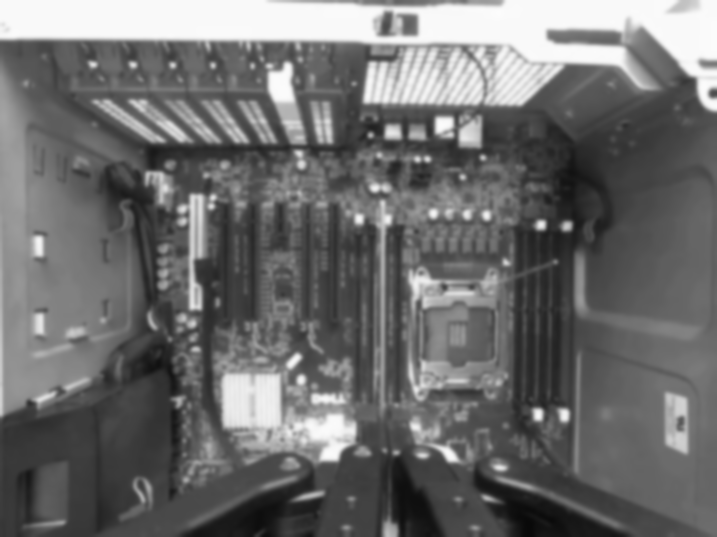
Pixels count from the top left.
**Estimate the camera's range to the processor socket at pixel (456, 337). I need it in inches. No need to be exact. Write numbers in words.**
thirteen inches

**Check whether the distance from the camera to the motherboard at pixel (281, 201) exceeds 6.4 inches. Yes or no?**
yes

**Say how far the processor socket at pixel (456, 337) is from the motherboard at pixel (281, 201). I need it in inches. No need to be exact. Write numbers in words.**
seven inches

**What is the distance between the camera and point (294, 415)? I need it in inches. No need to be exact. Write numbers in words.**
thirteen inches

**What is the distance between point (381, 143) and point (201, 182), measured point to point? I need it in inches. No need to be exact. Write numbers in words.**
six inches

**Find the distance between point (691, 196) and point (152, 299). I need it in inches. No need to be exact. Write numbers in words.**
fourteen inches

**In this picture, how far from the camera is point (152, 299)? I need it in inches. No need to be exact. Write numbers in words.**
thirteen inches

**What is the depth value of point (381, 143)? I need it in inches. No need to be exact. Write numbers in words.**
thirteen inches

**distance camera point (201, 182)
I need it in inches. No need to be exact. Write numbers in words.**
thirteen inches

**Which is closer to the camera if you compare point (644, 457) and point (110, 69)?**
point (110, 69)

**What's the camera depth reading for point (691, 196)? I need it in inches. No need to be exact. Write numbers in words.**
nine inches

